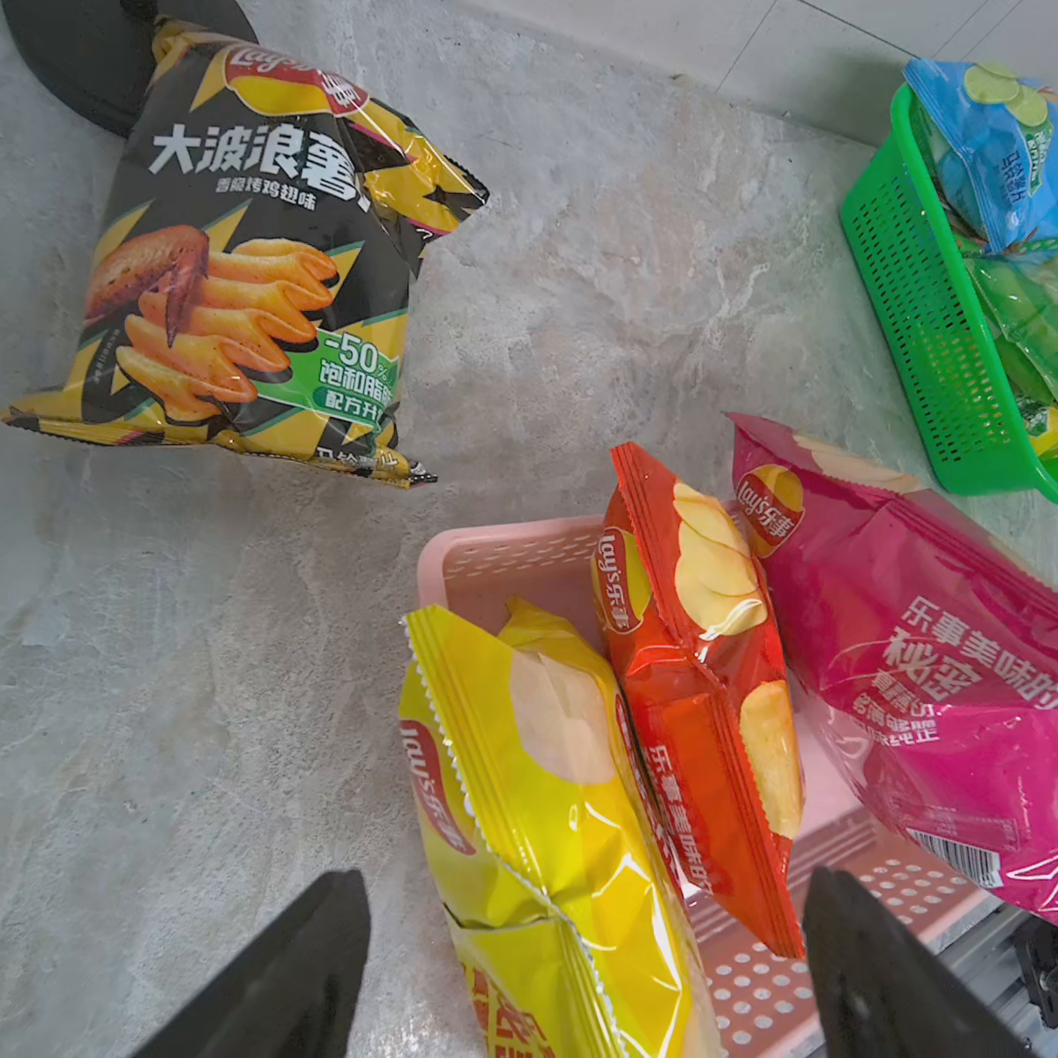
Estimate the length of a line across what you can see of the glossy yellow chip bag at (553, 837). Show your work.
Actual span: about 6.7 cm
Opposite edges: (432, 875), (642, 811)
Span in pixels = sqrt((642 - 432)^2 + (875 - 811)^2) = 220 px
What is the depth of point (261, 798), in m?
0.275
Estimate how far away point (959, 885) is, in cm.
36.8
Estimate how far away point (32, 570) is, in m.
0.254
